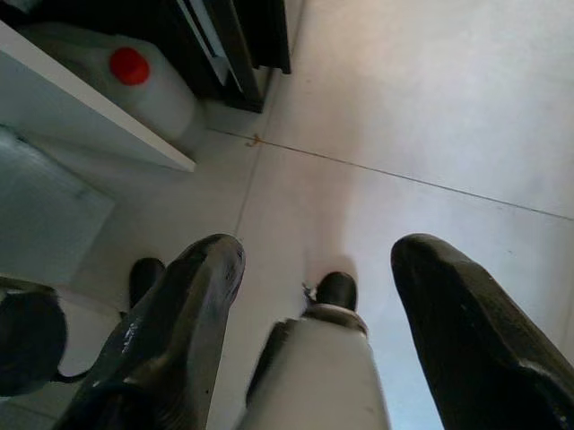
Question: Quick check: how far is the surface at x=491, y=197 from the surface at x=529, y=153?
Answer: Just about 109 mm.

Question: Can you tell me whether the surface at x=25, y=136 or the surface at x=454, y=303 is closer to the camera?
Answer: The surface at x=454, y=303 is in front.

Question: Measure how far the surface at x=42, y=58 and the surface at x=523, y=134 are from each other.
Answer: That's roughly 739 mm.

